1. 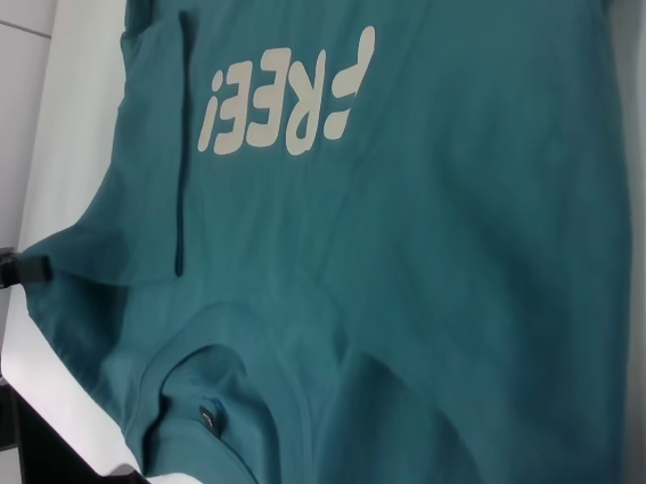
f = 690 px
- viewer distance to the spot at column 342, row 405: 267 mm.
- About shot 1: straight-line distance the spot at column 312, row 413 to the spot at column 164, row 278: 183 mm.
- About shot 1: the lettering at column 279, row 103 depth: 365 mm.
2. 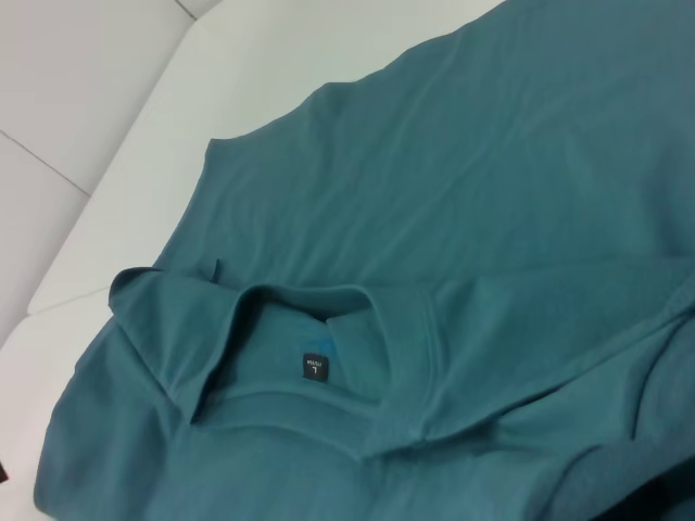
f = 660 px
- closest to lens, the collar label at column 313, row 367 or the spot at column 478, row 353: The spot at column 478, row 353.
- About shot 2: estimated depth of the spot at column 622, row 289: 276 mm.
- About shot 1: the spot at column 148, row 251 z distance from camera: 473 mm.
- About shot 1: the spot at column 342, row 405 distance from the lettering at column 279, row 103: 171 mm.
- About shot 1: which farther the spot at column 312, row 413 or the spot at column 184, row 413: The spot at column 184, row 413.
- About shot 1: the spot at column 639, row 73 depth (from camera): 206 mm.
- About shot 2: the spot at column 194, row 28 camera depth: 1079 mm.
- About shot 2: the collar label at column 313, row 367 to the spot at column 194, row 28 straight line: 863 mm.
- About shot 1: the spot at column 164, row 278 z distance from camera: 450 mm.
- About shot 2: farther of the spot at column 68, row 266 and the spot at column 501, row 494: The spot at column 68, row 266.
